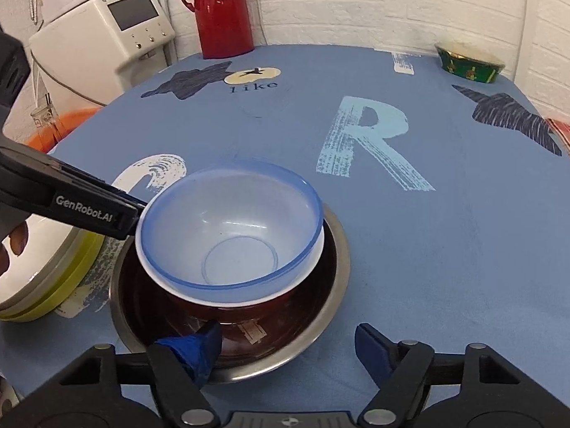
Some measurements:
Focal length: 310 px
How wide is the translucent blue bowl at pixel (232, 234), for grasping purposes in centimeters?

roughly 8.9 cm

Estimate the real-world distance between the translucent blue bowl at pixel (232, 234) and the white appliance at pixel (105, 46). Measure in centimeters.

roughly 78.3 cm

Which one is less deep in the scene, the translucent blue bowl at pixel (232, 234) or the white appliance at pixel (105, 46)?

the translucent blue bowl

